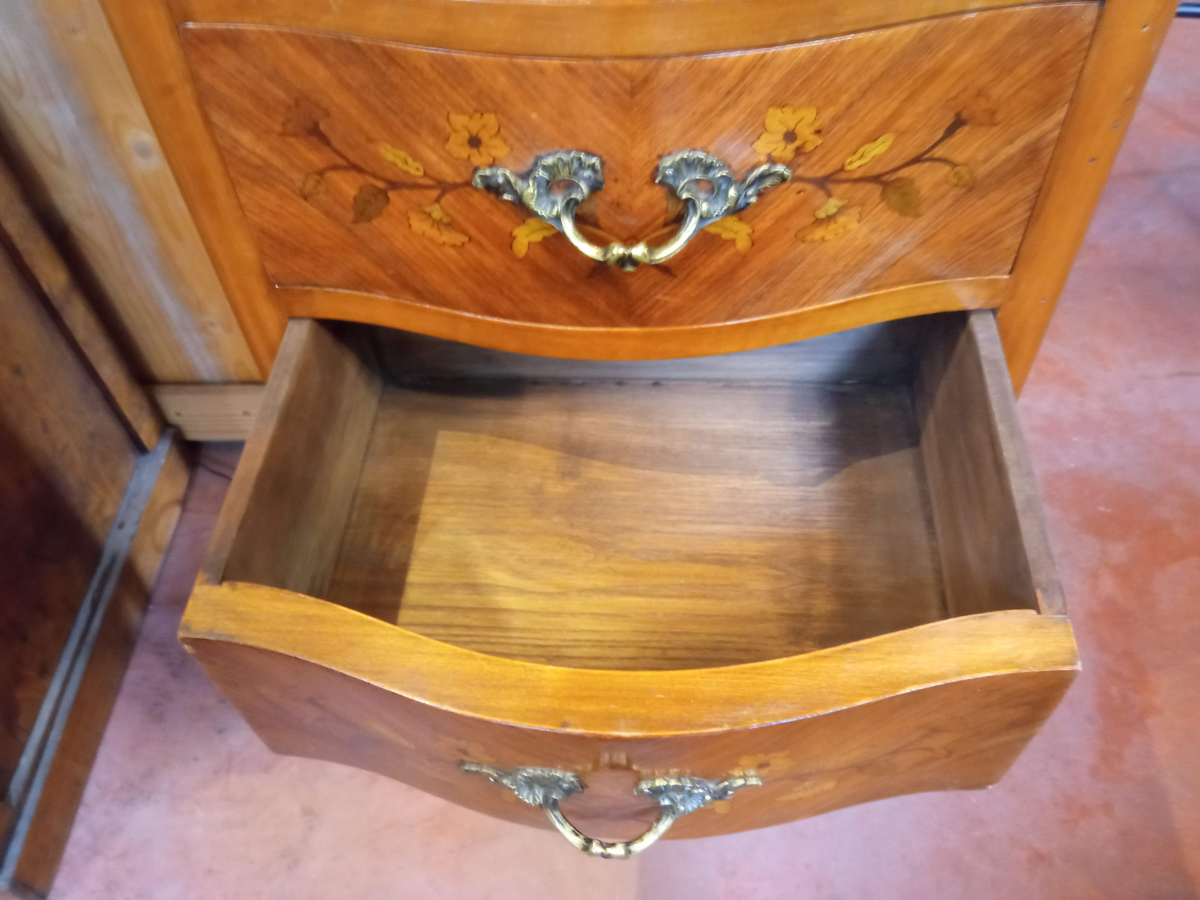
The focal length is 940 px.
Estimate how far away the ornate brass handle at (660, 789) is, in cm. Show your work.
Endpoints: (463, 770), (762, 782)
Actual span ≈ 14.5 cm
Apparent span = sqrt((762 - 463)^2 + (782 - 770)^2) = 299 px
Depth = focal length * actual span / apparent span = 940 * 14.5 / 299 = 45.6 cm
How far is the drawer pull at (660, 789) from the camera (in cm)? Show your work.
Endpoints: (463, 771), (762, 782)
Actual span ≈ 14.4 cm
Apparent span = sqrt((762 - 463)^2 + (782 - 771)^2) = 299 px
Depth = focal length * actual span / apparent span = 940 * 14.4 / 299 = 45.3 cm
